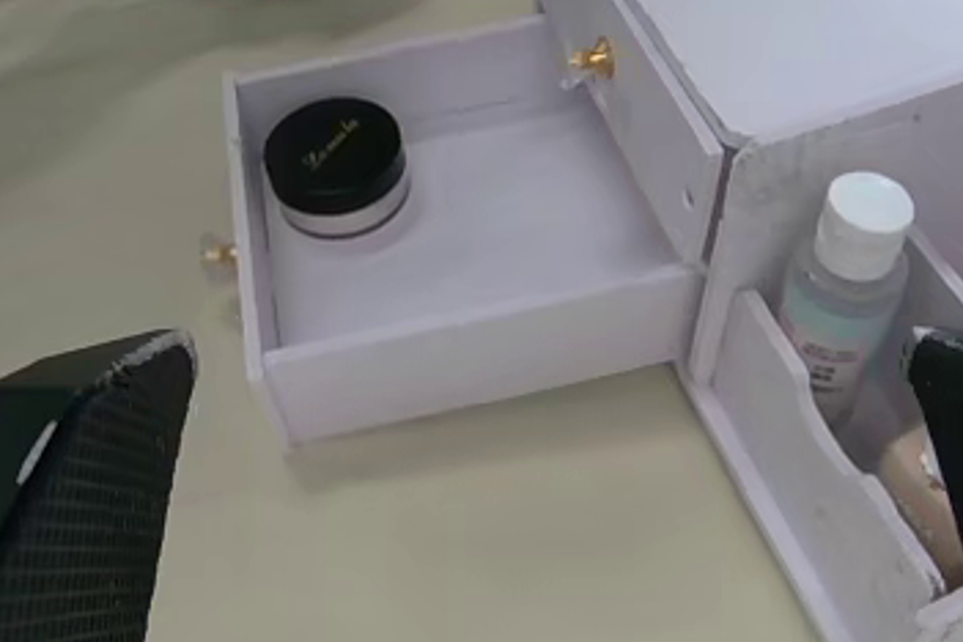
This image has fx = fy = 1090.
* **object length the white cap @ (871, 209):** 2.9 centimeters.
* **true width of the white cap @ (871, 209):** 2.0 centimeters.
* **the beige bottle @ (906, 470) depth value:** 28.2 centimeters.
